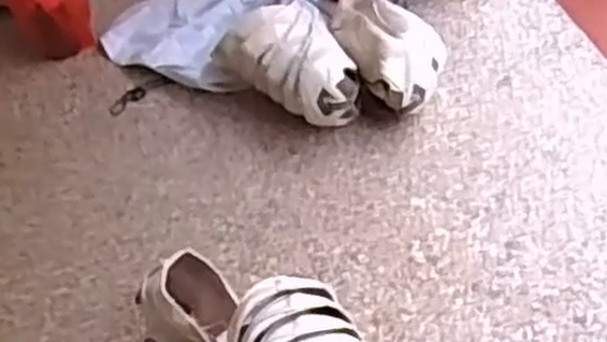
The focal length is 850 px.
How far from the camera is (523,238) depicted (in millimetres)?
1059

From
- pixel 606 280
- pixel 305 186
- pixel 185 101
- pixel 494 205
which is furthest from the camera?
pixel 185 101

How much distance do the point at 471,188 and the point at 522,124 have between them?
0.469 feet

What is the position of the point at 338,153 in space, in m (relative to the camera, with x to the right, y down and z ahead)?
(0.054, -0.026, 1.255)

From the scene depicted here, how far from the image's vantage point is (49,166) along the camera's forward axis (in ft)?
4.582

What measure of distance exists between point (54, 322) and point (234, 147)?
1.208 feet

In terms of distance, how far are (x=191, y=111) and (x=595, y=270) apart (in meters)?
0.709

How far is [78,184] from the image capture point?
134.8cm

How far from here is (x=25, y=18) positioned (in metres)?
1.520

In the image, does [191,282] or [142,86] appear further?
[142,86]

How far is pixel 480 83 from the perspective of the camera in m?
1.288

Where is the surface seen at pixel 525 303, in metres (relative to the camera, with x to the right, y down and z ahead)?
(0.266, 0.159, 0.986)

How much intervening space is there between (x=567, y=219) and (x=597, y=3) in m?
0.518

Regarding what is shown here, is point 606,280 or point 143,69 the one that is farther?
point 143,69

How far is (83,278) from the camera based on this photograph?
1182 mm

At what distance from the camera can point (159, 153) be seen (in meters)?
1.347

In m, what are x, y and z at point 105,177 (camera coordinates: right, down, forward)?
(-0.302, 0.012, 1.339)

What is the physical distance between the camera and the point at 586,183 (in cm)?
109.3

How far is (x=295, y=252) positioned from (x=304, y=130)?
0.244 metres

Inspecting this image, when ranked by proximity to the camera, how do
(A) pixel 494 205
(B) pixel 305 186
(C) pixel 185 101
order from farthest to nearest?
(C) pixel 185 101 > (B) pixel 305 186 > (A) pixel 494 205

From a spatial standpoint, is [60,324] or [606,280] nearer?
[606,280]

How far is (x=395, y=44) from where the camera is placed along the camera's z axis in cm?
118.4

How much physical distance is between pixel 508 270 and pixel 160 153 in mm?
592
